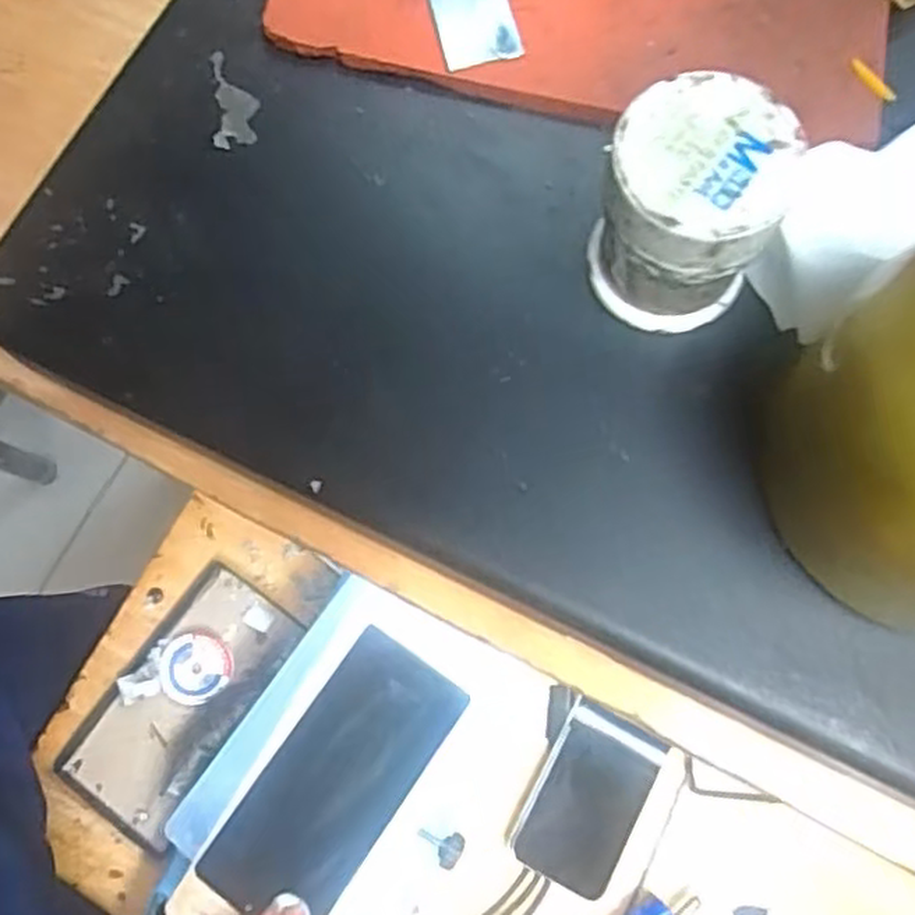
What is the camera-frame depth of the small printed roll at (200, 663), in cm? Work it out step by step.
Opposite edges: (194, 628), (194, 707)
Physical size across the view ≈ 5.4 cm
Size in pixels = 707 − 628 = 79 px
Focal length ≈ 830 px
Distance from the camera = focal length × physical size ÷ size in pixels = 830 × 5.4 ÷ 79 = 56.7 cm
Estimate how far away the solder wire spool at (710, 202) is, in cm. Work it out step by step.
Opposite edges: (731, 73), (648, 332)
Physical size across the view ≈ 5.5 cm
Size in pixels = √((731 − 648)² + (332 − 73)²) = 272 px
Distance from the camera = focal length × physical size ÷ size in pixels = 830 × 5.5 ÷ 272 = 16.8 cm
